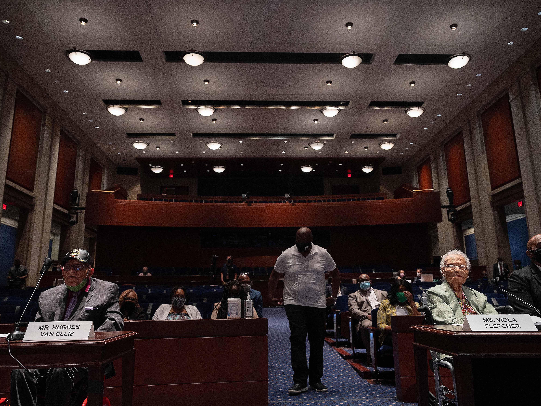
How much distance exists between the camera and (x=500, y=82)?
11.6 m

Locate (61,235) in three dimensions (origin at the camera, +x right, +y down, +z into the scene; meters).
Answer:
(-7.82, 1.21, 14.38)

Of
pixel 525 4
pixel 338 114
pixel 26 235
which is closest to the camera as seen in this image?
pixel 525 4

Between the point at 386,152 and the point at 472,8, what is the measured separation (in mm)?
9129

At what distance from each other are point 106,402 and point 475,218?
44.3 ft

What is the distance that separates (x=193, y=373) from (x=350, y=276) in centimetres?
1012

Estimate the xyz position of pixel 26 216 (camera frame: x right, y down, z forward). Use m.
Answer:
(-7.35, 0.41, 11.53)

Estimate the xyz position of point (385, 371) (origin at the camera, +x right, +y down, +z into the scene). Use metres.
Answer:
(1.23, 1.80, 4.16)

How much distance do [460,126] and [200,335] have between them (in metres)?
13.6

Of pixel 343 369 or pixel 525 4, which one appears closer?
pixel 343 369

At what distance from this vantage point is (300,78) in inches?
453

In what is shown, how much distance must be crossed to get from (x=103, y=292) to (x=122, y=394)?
0.61 meters

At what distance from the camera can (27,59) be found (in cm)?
1047

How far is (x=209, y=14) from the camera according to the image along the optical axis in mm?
8862

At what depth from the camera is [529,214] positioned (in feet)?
34.2

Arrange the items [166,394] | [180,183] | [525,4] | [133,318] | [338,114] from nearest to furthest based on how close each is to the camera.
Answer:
1. [166,394]
2. [133,318]
3. [525,4]
4. [338,114]
5. [180,183]

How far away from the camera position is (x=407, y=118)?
46.9ft

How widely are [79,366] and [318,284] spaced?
2358 mm

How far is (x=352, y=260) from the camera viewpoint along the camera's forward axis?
1775 centimetres

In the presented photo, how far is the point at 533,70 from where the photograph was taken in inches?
402

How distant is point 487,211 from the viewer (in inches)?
493

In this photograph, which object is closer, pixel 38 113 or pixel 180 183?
pixel 38 113

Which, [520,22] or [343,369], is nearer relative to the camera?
[343,369]
